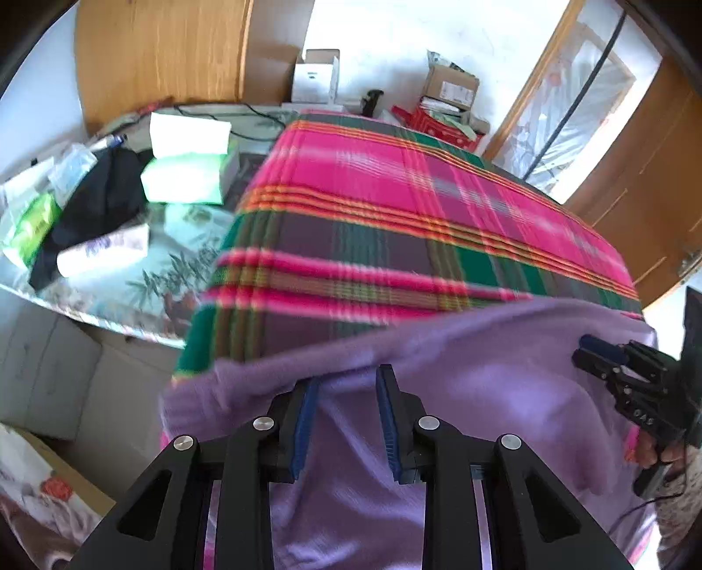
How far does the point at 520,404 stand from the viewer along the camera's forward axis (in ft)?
0.463

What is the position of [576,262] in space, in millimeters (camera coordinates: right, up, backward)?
(315, 54, -277)

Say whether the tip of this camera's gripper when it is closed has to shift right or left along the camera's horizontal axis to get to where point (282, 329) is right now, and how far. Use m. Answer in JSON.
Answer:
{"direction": "left", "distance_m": 0.035}

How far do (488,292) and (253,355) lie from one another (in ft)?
0.568

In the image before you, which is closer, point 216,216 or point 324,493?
point 324,493

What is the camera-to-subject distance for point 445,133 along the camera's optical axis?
2.641 ft

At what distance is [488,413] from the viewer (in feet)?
0.440

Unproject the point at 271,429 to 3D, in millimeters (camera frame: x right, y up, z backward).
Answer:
(-24, -39, -73)

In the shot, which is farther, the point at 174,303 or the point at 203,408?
the point at 174,303

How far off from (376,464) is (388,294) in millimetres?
100

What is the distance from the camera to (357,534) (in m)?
0.087

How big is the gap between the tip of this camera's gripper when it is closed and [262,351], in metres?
0.045

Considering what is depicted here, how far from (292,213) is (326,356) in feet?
0.358

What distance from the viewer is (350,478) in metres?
0.103

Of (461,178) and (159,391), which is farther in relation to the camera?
(159,391)

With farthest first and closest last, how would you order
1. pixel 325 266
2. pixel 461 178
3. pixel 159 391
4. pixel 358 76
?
pixel 358 76, pixel 159 391, pixel 461 178, pixel 325 266

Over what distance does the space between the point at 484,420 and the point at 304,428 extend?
0.355 ft

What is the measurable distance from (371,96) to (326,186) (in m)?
1.052

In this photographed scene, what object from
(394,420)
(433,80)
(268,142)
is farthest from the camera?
(433,80)

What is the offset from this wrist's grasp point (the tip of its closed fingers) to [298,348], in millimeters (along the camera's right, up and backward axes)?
(-26, 10, -6)

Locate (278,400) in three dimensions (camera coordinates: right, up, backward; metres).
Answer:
(-0.026, -0.036, -0.091)

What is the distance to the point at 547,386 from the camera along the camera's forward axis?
5.86 inches

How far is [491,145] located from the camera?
1017 mm

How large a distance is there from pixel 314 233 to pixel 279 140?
144 millimetres

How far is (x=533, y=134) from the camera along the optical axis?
1081 millimetres

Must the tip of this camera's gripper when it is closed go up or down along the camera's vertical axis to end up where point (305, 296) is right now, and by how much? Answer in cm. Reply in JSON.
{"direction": "up", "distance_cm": 3.8}

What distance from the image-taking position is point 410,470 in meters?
0.063
